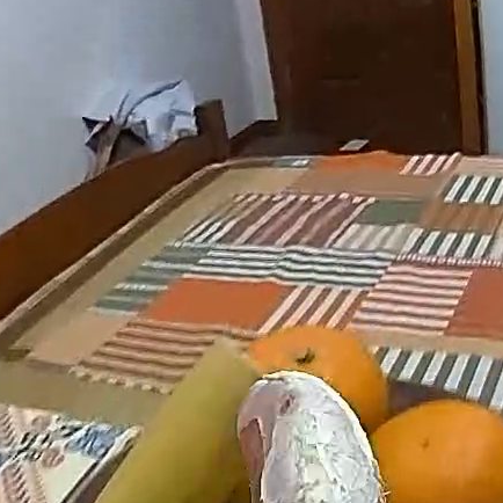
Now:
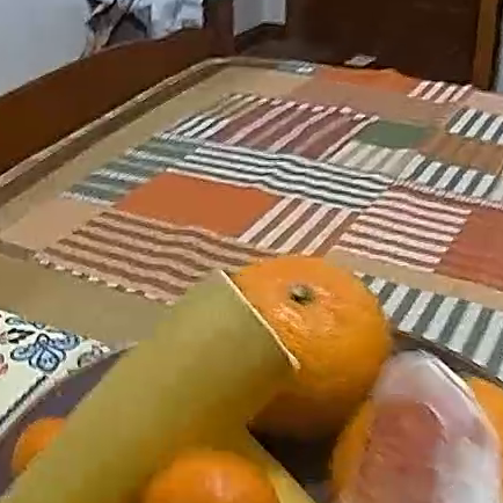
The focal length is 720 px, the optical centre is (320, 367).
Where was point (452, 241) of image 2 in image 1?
[458, 303]
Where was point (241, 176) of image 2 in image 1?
[254, 272]
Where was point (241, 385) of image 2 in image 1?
hidden
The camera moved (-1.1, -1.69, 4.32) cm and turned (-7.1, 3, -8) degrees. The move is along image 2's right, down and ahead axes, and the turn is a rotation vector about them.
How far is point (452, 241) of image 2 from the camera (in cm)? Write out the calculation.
Match in image 1: (458, 303)
Lens distortion: small
Without the rotation = (458, 303) rotated by (7.1, -3, 8) degrees = (435, 230)
Disparity in x = 435 - 452 = -17 px
Pixels from centre = 435 - 320 = 115 px
Depth = (focal length * move right - pixels from centre * move ahead) / disparity = (720 * (-1.1) - 115 * 4.32) / (-17) = (-792 - 496.8) / (-17) = -1288.8 / (-17) = 75.8 cm
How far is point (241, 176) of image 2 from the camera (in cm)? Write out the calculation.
Match in image 1: (254, 272)
Lens distortion: too large to triangulate
Depth by eye ≈ 88.4 cm
